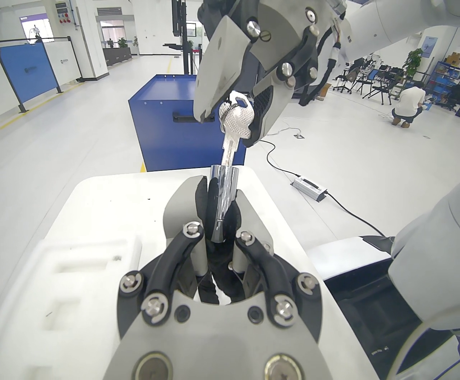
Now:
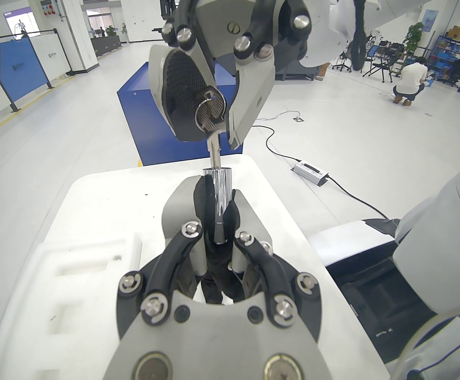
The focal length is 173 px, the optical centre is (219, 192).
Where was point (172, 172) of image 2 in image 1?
[175, 179]
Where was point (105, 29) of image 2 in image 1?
[117, 41]
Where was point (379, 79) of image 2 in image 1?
[379, 101]
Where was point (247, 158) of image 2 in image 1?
[248, 170]
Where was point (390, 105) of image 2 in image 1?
[389, 127]
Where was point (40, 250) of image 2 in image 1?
[40, 246]
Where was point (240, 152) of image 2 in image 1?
[242, 163]
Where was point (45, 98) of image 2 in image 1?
[53, 101]
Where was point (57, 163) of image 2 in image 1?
[60, 165]
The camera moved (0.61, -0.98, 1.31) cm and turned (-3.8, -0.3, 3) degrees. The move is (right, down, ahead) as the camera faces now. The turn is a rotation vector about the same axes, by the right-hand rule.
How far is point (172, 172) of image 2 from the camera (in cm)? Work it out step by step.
Same point in image 1: (175, 179)
Lens distortion: small
With the camera's turn undone = (175, 179) rotated by (3.8, 0.3, -3) degrees = (175, 170)
Shift in x = 175 − 172 = 3 px, too small to triangulate
Depth by eye ≈ 57.0 cm
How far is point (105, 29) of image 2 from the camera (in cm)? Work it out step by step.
Same point in image 1: (117, 41)
Lens distortion: too large to triangulate
Depth by eye ≈ 500.7 cm
